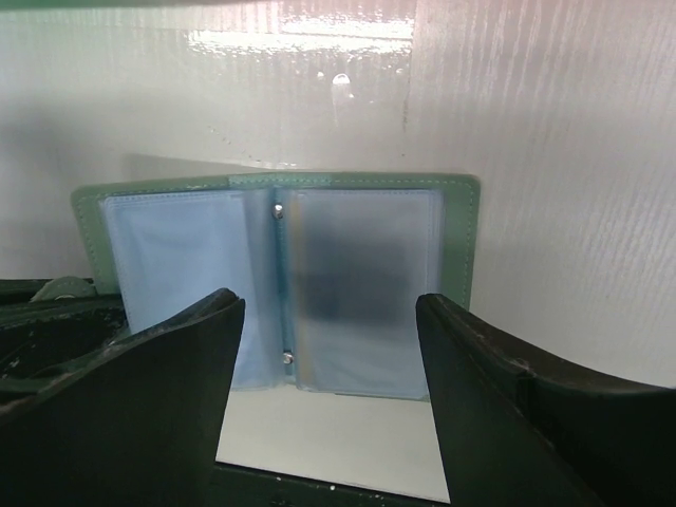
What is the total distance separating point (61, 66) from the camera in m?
0.171

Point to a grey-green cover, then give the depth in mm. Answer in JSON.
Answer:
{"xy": [462, 243], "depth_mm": 167}

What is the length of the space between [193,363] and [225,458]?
159 mm

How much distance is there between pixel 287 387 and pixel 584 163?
16.4 cm

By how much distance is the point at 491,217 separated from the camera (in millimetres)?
164

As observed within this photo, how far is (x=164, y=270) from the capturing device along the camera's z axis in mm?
167

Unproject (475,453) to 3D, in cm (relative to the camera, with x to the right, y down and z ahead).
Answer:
(3.1, 4.5, 9.0)

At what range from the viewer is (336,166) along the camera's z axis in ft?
0.551

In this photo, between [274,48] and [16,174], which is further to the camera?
[16,174]

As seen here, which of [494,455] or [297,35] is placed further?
[297,35]

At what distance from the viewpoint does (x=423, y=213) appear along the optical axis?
164 mm

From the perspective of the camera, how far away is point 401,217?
0.165 metres

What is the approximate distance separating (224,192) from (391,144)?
0.068 m

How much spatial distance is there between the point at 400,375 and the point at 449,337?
85mm

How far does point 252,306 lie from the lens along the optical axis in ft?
0.592

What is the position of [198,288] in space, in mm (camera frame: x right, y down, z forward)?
(-57, 16, 172)

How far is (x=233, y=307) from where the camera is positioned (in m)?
0.139

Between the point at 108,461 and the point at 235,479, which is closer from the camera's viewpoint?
the point at 108,461
